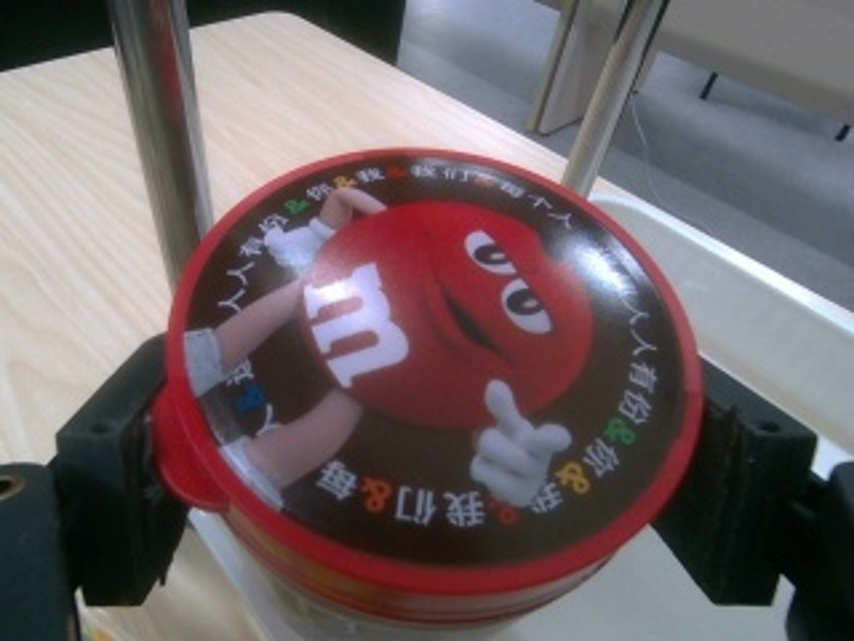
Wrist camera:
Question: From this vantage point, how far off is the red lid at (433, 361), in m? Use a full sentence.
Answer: In camera coordinates, the red lid at (433, 361) has a depth of 0.071 meters.

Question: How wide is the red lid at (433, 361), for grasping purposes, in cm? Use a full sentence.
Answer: The true width of the red lid at (433, 361) is 6.4 centimeters.

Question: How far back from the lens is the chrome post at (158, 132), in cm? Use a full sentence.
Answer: Along the camera's viewing axis, the chrome post at (158, 132) is 10.1 centimeters out.

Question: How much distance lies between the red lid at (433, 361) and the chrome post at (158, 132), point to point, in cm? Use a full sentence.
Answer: The red lid at (433, 361) and the chrome post at (158, 132) sit about 6.5 centimeters from each other.

